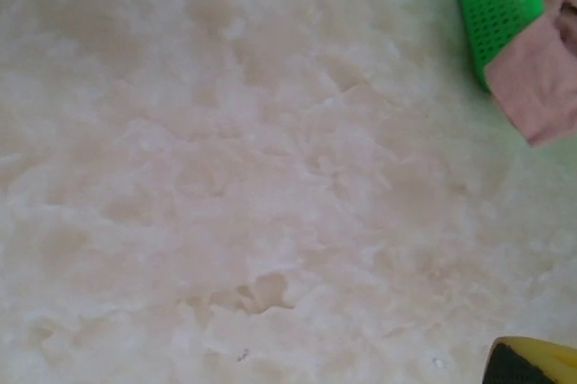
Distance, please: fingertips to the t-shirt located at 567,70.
41.7 centimeters
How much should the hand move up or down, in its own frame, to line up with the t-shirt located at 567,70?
3.0 centimeters down
